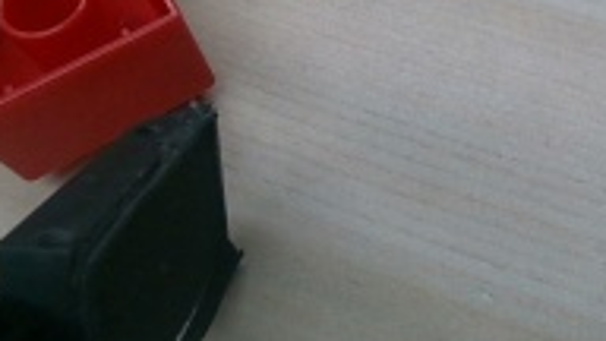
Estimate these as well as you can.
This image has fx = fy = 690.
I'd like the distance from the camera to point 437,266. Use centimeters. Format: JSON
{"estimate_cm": 10.2}

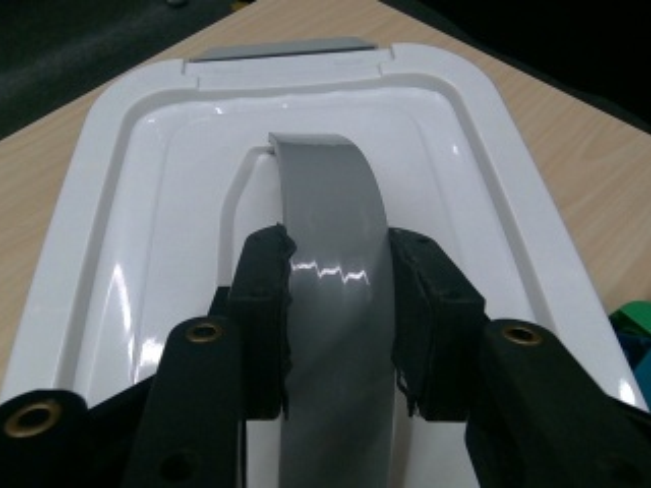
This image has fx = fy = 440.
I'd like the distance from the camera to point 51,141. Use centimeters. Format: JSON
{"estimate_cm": 35.1}

